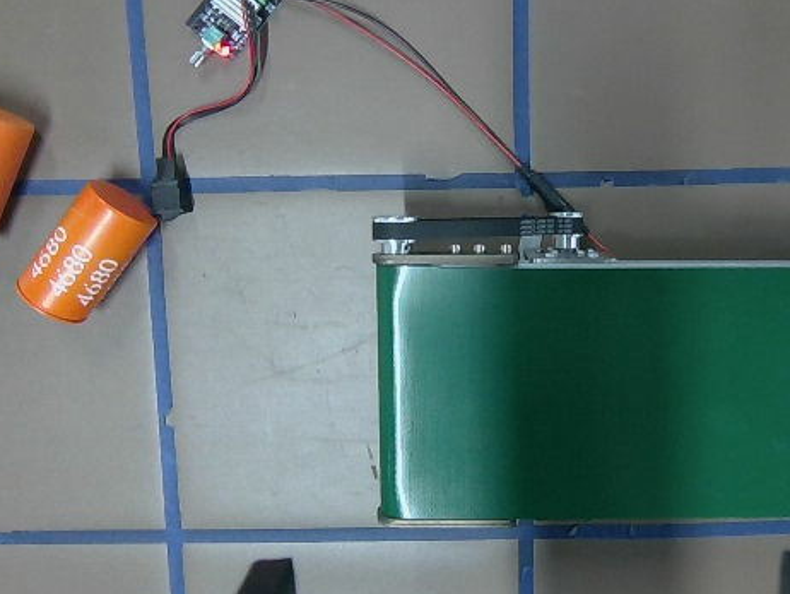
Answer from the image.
On a round trip from its current spot to the black connector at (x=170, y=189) and back, does the gripper's return leg head left in the camera view? Answer: no
Which way should the camera pan to bring the black connector to the middle of the frame: right or left? Answer: left
